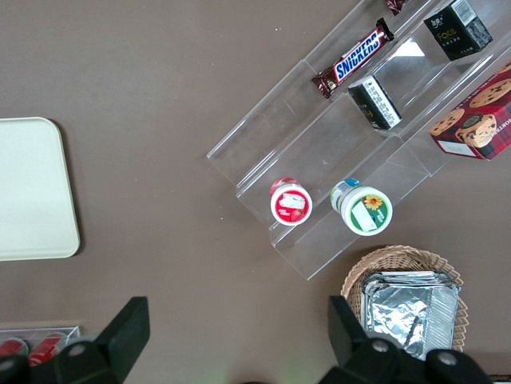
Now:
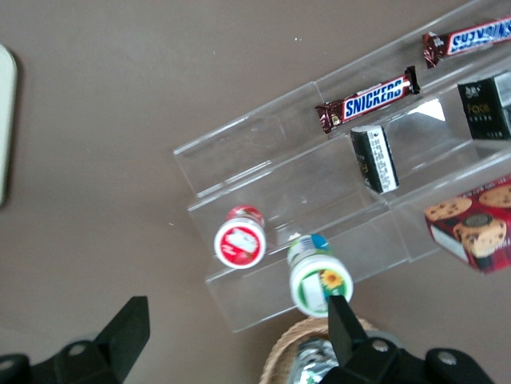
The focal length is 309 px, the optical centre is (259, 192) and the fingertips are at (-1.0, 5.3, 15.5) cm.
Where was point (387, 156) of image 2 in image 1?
[385, 97]
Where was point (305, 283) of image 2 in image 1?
[354, 212]
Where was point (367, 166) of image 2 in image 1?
[371, 111]
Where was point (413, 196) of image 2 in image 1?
[416, 122]
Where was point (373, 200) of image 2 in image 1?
[384, 137]
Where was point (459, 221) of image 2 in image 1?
[458, 127]
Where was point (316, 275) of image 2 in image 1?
[360, 202]
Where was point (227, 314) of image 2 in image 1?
[297, 267]
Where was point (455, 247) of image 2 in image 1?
[461, 148]
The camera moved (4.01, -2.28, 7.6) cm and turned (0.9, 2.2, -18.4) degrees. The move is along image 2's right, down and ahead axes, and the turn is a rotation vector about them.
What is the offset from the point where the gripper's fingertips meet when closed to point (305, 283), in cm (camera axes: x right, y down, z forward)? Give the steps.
In image 1: (354, 212)
Lens distortion: small
Corrected for the turn = (354, 212) rotated by (-0.9, -2.2, 18.4) degrees = (330, 243)
Disparity in y = 243 − 283 = -40 px
Pixels from centre = 243 − 192 = 51 px
Depth = (focal length × move down − pixels from centre × move ahead) ÷ disparity = (309 × (-2.28) − 51 × 7.6) ÷ (-40) = (-704.52 − 387.6) ÷ (-40) = -1092.12 ÷ (-40) = 27.3 cm
Right of the camera = (x − centre x) × depth ÷ focal length = (305 − 259) × 27.3 ÷ 309 = 4.1 cm
Down from the camera = (y − centre y) × depth ÷ focal length = (283 − 192) × 27.3 ÷ 309 = 8.0 cm
From the fingertips = (right, down, depth) − fingertips = (4.1, 8.0, 27.3) − (-1.0, 5.3, 15.5) = (5.1, 2.7, 11.8) cm
Between the fingers? no
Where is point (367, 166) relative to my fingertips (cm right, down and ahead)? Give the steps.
In image 1: (371, 111)
Lens distortion: small
Corrected for the turn = (371, 111) rotated by (-0.9, -2.2, 18.4) degrees = (376, 154)
Disparity in y = 154 − 166 = -12 px
Pixels from centre = 154 − 192 = -38 px
Depth = (focal length × move down − pixels from centre × move ahead) ÷ disparity = (309 × (-2.28) − (-38) × 7.6) ÷ (-12) = (-704.52 − (-288.8)) ÷ (-12) = -415.72 ÷ (-12) = 34.6 cm
Right of the camera = (x − centre x) × depth ÷ focal length = (367 − 259) × 34.6 ÷ 309 = 12.1 cm
Down from the camera = (y − centre y) × depth ÷ focal length = (166 − 192) × 34.6 ÷ 309 = -2.9 cm
From the fingertips = (right, down, depth) − fingertips = (12.1, -2.9, 34.6) − (-1.0, 5.3, 15.5) = (13.1, -8.2, 19.1) cm
Between the fingers? no
